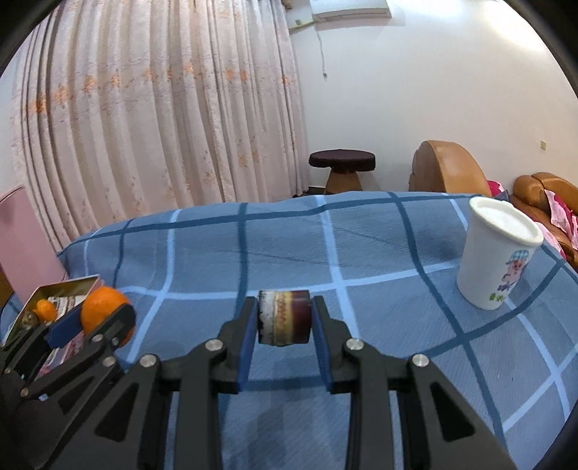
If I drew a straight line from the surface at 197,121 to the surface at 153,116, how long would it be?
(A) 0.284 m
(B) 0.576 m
(A) 0.284 m
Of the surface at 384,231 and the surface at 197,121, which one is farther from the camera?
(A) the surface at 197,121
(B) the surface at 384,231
(A) the surface at 197,121
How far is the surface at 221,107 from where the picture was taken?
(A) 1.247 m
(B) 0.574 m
(A) 1.247 m
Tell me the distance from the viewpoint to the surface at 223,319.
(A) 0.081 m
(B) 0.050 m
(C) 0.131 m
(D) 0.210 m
(D) 0.210 m
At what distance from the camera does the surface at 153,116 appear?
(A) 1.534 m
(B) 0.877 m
(B) 0.877 m
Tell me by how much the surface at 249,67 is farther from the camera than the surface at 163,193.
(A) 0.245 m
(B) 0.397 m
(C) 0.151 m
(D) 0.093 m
(A) 0.245 m
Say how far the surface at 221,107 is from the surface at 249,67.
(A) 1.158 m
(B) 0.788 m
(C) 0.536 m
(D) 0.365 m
(C) 0.536 m
